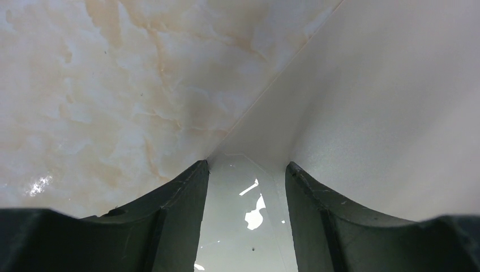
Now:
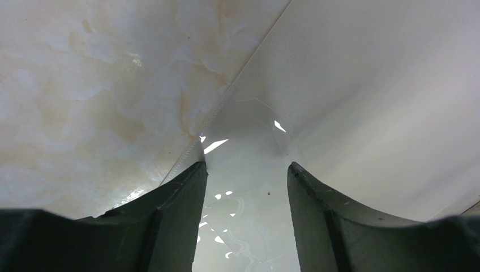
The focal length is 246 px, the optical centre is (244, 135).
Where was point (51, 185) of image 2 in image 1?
hidden
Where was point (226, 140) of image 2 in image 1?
hidden
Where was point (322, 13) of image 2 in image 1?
[248, 55]
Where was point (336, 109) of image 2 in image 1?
[295, 139]
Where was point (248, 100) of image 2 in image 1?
[204, 140]
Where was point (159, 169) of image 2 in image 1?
hidden
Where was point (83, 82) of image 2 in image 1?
[72, 140]
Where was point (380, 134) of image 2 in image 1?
[359, 160]
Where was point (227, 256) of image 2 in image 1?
out of view
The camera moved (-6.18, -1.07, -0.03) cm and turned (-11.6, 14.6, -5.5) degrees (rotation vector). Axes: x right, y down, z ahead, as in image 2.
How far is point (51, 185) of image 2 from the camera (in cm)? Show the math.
Match in image 1: hidden, so can't triangulate
Depth ≈ 14.0 cm
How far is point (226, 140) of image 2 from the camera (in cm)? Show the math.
Match in image 1: hidden, so can't triangulate
Depth ≈ 14.6 cm
